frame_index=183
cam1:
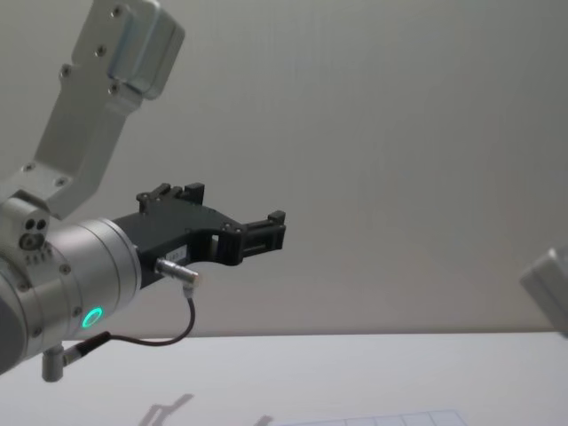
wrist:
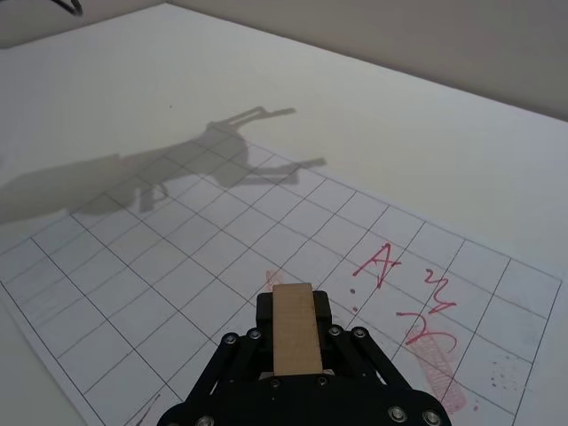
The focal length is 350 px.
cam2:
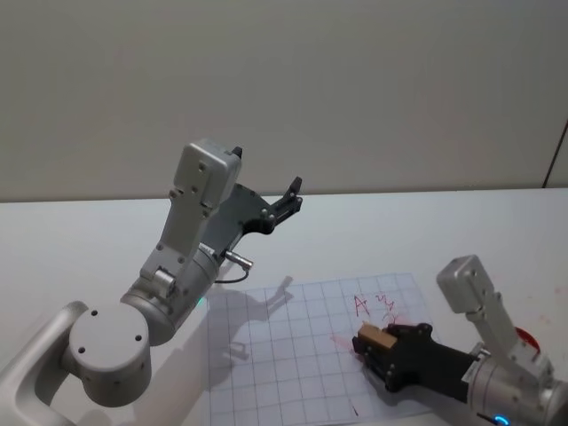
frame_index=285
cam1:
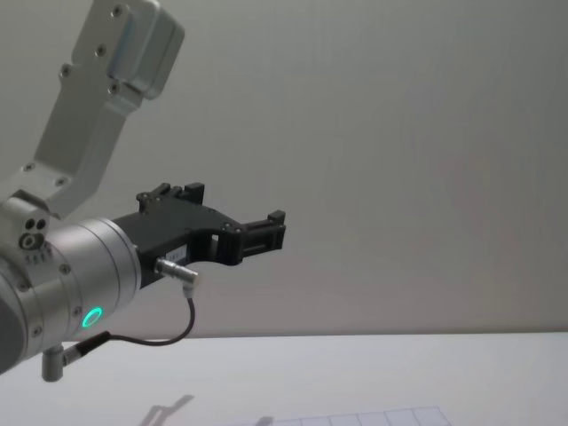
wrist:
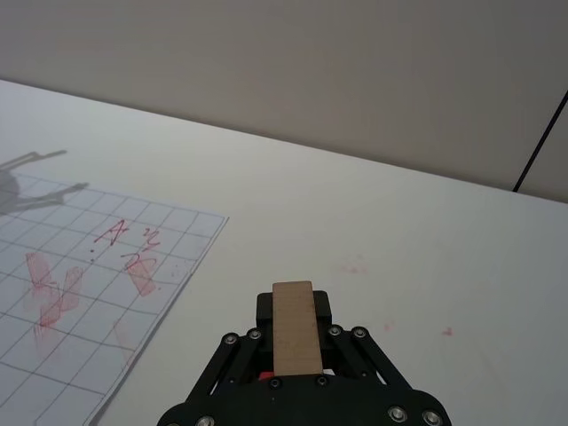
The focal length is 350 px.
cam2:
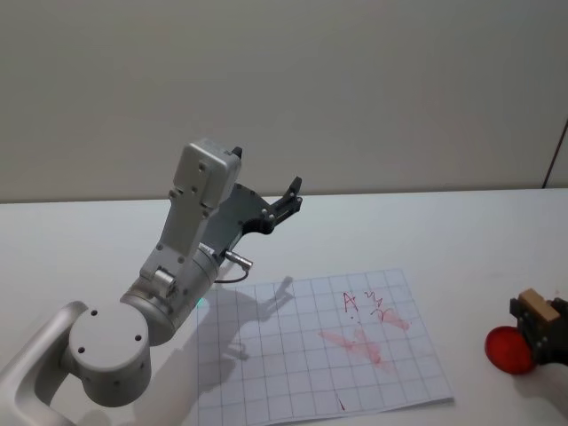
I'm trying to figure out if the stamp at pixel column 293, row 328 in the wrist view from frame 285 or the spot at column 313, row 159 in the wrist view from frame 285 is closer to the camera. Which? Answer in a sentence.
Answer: The nearer one is the stamp at pixel column 293, row 328 in the wrist view from frame 285.
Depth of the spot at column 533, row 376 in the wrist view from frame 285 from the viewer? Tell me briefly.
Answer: Roughly 23.6cm from the viewpoint.
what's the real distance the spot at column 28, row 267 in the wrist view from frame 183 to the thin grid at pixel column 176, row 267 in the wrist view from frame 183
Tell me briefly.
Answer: roughly 9.7cm
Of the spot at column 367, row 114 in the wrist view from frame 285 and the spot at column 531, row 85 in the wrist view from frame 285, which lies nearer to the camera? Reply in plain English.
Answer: Looks like the spot at column 531, row 85 in the wrist view from frame 285.
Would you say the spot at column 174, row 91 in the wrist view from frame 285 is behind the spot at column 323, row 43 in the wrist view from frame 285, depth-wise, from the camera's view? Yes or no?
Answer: Yes.
